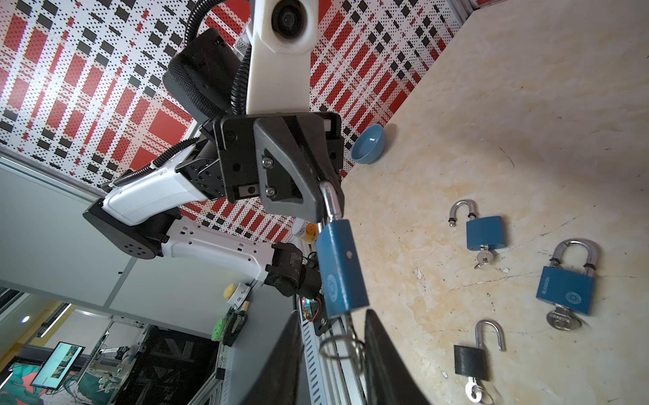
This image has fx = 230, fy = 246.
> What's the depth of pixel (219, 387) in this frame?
27.2 inches.
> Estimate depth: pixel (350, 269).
3.7 inches.
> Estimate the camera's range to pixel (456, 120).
18.5 inches.
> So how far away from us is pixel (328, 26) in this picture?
24.1 inches.
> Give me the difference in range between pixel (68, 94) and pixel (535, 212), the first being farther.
10.0 inches.
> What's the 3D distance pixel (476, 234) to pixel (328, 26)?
23.6 inches.
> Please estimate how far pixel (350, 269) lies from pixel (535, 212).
12.6 inches.
